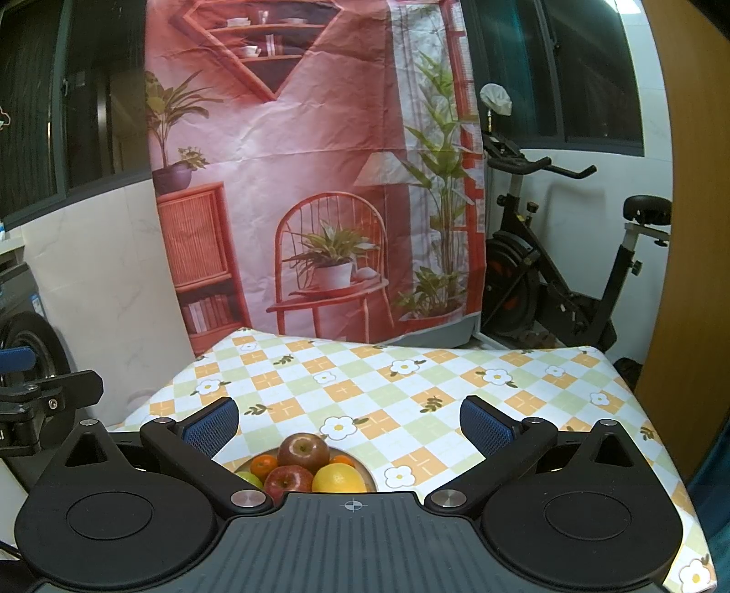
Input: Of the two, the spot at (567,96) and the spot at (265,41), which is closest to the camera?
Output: The spot at (265,41)
